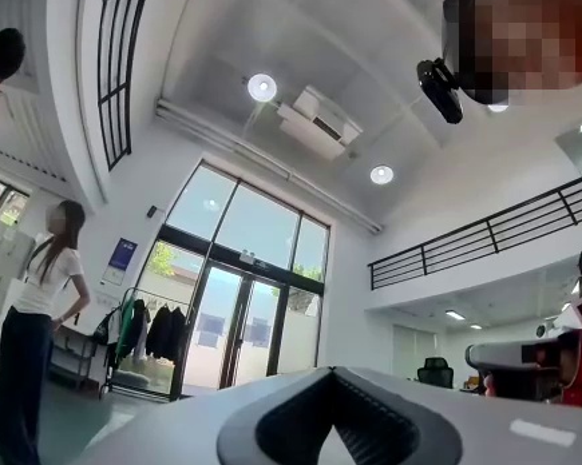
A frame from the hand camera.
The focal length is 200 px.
Operator: Estimate the distance that separates the surface at column 328, row 194 and the surface at column 509, row 337.
(1) 36.0 meters
(2) 7.5 meters
(3) 16.4 meters
Robot: (2) 7.5 meters
Operator: What's the z-distance of the surface at column 328, row 194 from the camera?
(1) 3.4 meters
(2) 4.9 meters
Robot: (2) 4.9 meters
Operator: What depth would a depth sensor at the camera report for the surface at column 344, row 119?
(1) 2.3 meters
(2) 3.8 meters
(3) 1.4 meters
(4) 6.3 meters
Robot: (2) 3.8 meters
